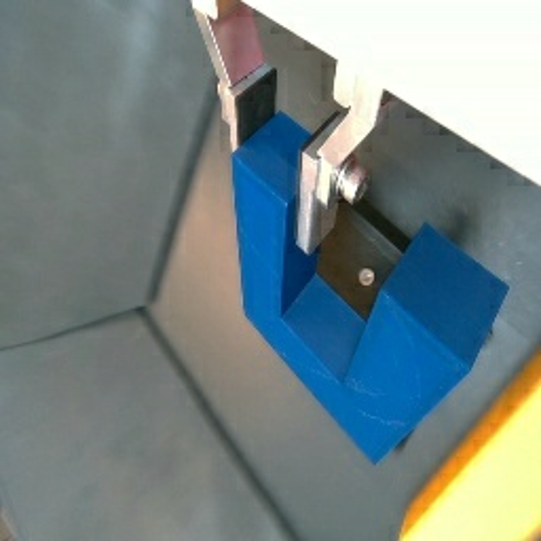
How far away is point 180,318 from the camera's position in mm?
377

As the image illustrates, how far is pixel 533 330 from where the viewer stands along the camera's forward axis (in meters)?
0.200

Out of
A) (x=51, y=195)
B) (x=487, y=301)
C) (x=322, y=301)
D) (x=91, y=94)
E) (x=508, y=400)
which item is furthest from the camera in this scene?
(x=51, y=195)

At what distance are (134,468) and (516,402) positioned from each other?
33.5 cm

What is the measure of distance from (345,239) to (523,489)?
153 millimetres

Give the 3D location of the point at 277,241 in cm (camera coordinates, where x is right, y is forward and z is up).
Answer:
(0.5, 13.4, 0.9)

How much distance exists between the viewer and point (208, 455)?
342 millimetres

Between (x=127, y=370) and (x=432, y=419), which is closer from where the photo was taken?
(x=432, y=419)

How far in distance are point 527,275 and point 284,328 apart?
154 mm

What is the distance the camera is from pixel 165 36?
290 millimetres

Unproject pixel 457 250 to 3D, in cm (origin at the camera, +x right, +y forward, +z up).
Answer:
(6.5, 11.0, 0.5)

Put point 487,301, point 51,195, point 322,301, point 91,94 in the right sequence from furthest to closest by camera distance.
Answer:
1. point 51,195
2. point 91,94
3. point 322,301
4. point 487,301

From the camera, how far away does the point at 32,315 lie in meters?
0.387

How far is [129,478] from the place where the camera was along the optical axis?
13.33 inches

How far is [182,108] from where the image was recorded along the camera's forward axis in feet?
1.030

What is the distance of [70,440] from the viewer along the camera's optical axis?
14.03 inches

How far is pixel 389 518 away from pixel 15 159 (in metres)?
0.414

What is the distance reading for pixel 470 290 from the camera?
101 mm

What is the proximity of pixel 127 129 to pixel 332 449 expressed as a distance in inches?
11.48

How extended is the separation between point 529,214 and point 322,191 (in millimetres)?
168

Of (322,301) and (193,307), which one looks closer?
(322,301)

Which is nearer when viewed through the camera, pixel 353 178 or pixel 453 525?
pixel 353 178

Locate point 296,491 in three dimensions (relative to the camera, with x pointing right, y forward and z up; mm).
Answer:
(30, 309, -157)
